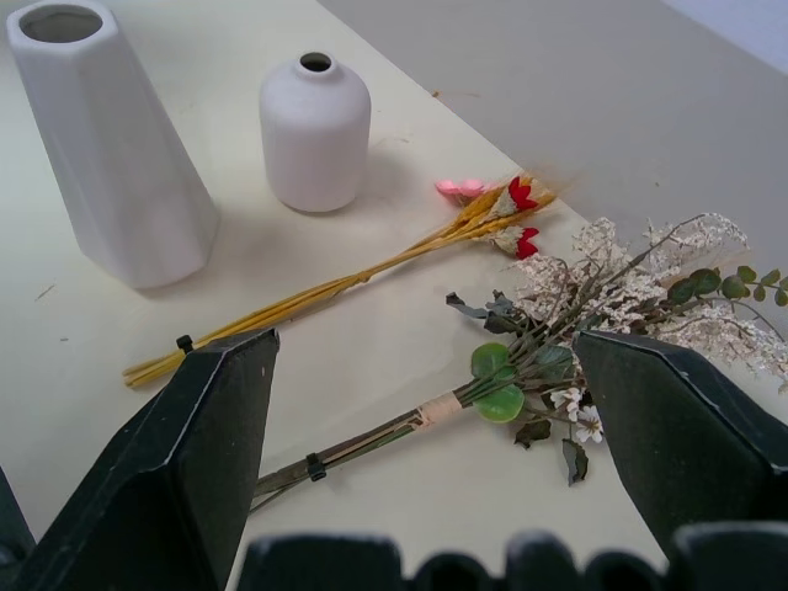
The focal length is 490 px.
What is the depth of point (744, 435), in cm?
6.1
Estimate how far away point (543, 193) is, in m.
0.44
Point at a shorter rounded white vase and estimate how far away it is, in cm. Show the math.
Pixel: (315, 105)
Opposite edges: (315, 52), (315, 211)
Apparent size = 211 − 52 = 159 px
Real size ≈ 11.3 cm
Depth = focal length × real size / apparent size = 490 × 11.3 / 159 = 34.8 cm
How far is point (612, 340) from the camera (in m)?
0.09
